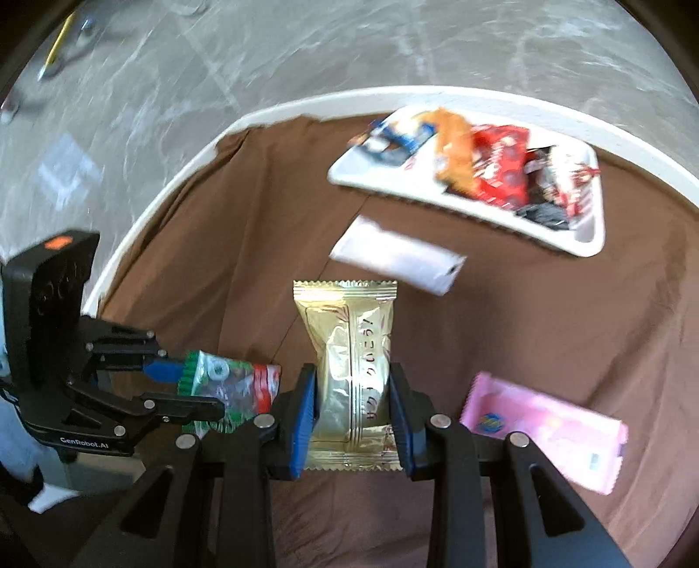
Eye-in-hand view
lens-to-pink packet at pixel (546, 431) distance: 11.0 cm.
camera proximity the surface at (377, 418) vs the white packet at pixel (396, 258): The surface at (377, 418).
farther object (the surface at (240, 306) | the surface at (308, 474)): The surface at (240, 306).
